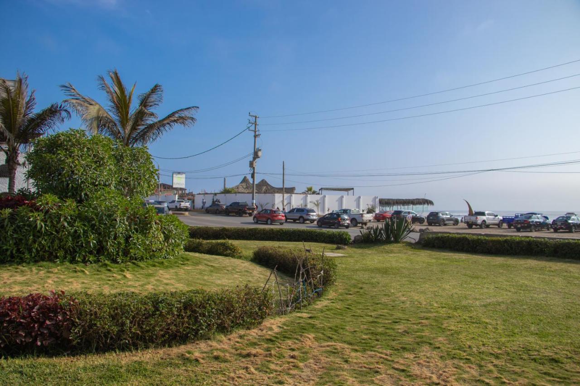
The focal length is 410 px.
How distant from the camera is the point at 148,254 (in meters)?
9.19

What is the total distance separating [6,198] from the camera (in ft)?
28.9

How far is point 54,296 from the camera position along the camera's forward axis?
16.9 ft

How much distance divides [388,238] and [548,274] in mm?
7972

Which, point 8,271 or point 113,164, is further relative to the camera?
point 113,164

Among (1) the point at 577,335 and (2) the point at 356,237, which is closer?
(1) the point at 577,335

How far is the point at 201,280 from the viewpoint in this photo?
8656 millimetres

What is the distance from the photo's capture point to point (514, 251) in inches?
613

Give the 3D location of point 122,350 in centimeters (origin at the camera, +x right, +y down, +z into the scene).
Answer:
(-210, 198, 514)

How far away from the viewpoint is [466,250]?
16.8 metres

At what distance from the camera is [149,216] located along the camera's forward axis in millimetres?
9250

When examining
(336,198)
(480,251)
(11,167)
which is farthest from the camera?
(336,198)

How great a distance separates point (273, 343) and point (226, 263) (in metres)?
5.79

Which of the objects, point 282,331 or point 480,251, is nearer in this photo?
point 282,331

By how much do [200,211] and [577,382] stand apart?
55.5 m

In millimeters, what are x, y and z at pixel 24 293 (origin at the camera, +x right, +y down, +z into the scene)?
(-4134, 1565, 6387)

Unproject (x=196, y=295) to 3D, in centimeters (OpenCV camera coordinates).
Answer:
(-133, 146, 584)

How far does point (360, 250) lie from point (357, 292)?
8.02 meters

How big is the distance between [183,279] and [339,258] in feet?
23.4

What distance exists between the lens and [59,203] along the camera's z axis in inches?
331

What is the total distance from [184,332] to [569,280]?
996cm

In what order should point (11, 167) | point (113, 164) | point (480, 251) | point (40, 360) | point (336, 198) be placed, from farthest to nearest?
point (336, 198) → point (480, 251) → point (11, 167) → point (113, 164) → point (40, 360)

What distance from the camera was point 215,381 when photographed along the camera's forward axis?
4.28 m
